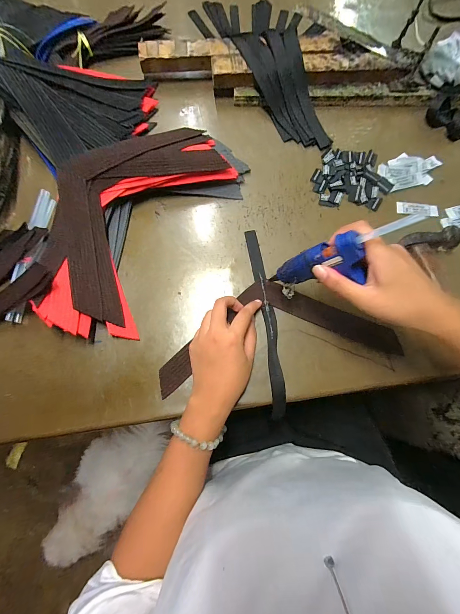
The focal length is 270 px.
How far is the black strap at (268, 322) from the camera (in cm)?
36.5
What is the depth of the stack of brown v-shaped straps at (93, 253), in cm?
36.9
